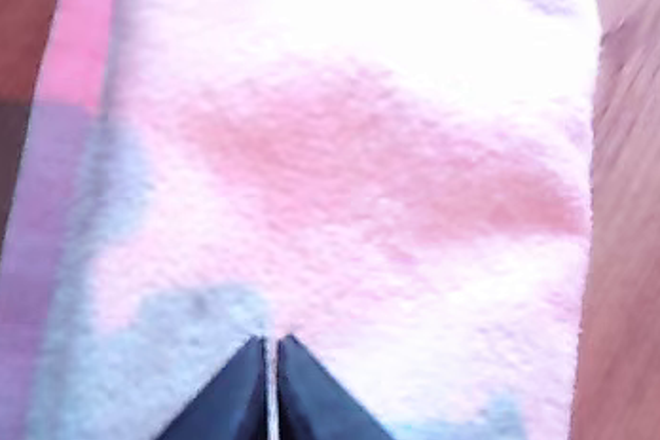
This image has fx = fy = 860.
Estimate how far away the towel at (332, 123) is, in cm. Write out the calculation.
Actual size ≈ 12.9 cm
Edge pixels: (34, 109), (591, 136)
Size in the image = √((591 − 34)² + (136 − 109)²) = 558 px
Distance = focal length × actual size ÷ size in the image = 860 × 12.9 ÷ 558 = 19.9 cm
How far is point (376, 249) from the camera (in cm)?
18.3
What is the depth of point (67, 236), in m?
0.183
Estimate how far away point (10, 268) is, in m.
0.189
